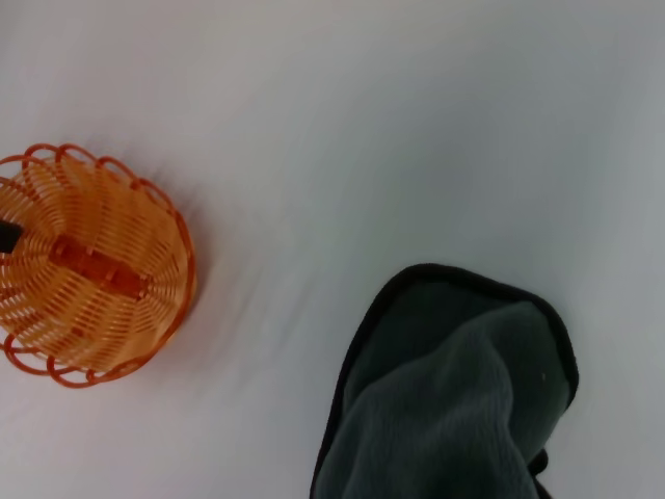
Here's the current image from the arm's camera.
the towel seen at 447,401 z distance from camera (metres):
0.27
measured depth of the point at 89,410 (metres):
0.38
